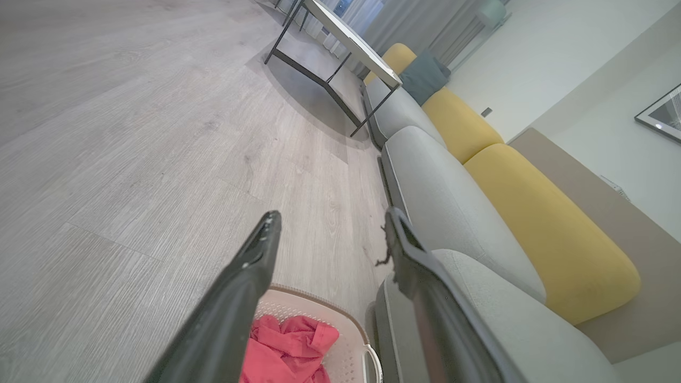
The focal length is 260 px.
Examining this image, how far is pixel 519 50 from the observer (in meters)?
2.767

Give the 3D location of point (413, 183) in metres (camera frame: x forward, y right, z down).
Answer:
(1.363, 0.376, -0.044)

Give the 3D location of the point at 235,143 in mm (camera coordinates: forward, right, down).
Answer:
(930, -378, -172)

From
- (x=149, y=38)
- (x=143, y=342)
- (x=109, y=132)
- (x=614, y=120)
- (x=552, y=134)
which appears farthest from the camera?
(x=552, y=134)

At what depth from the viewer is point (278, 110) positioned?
1.331 m

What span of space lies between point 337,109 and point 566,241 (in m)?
1.613

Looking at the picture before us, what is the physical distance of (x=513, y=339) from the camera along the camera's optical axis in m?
0.551

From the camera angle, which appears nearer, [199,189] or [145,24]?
[199,189]

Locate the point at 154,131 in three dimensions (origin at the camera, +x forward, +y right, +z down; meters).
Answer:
(0.732, -0.533, -0.173)

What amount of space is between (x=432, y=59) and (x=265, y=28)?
1.769 metres

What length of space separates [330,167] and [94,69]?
2.998 feet

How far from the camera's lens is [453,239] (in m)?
1.003

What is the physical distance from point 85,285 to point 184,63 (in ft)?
3.091

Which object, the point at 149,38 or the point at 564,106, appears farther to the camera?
the point at 564,106

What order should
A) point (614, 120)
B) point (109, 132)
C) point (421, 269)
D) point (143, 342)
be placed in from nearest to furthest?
point (421, 269) → point (143, 342) → point (109, 132) → point (614, 120)

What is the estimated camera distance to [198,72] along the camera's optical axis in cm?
106.8

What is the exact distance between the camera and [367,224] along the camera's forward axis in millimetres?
1176

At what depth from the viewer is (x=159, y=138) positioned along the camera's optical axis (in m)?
0.728

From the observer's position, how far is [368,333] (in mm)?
772

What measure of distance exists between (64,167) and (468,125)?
2.384 meters

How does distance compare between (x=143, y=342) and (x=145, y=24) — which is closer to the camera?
(x=143, y=342)

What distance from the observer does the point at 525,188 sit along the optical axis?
5.082 ft

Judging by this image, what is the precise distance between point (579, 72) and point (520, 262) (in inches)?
80.97
